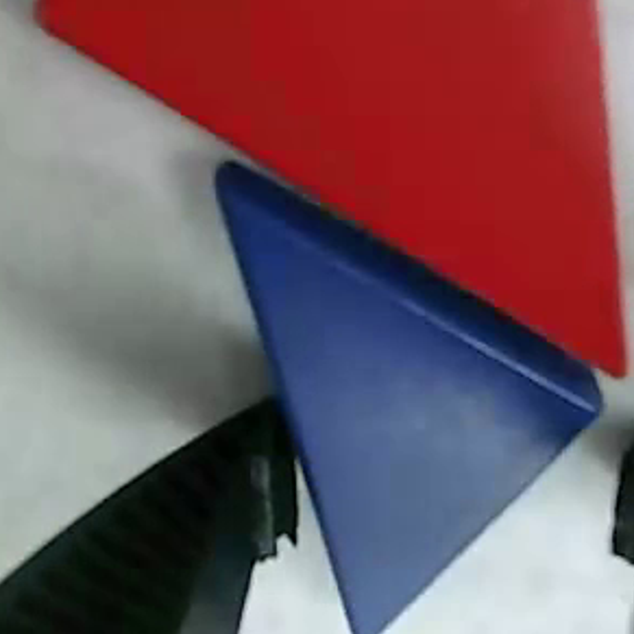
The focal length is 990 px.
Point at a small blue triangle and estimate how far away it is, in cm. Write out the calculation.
Position in the image: (410, 399)
Edges: (283, 408), (528, 332)
Size in pixels = sqrt((528 - 283)^2 + (408 - 332)^2) = 257 px
True size ≈ 3.2 cm
Distance from the camera = focal length * true size / size in pixels = 990 * 3.2 / 257 = 12.3 cm
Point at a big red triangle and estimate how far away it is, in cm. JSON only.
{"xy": [367, 9], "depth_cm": 10.2}
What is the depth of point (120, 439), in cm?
13.1
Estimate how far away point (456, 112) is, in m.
0.106
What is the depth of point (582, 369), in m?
0.124
